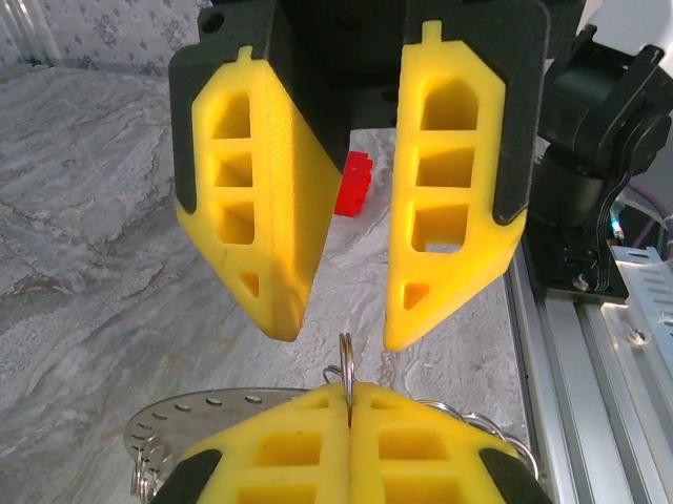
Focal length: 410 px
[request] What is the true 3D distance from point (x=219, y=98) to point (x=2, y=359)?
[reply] Approx. 277 millimetres
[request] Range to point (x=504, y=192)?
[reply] Approx. 77 millimetres
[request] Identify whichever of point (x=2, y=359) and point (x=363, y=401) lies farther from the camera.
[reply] Point (x=2, y=359)
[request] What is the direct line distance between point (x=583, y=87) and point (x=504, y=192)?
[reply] Approx. 262 millimetres
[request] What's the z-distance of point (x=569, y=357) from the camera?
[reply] Approx. 280 millimetres
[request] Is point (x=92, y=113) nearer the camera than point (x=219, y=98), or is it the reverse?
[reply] Point (x=219, y=98)
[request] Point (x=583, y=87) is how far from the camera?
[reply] Approx. 278 millimetres
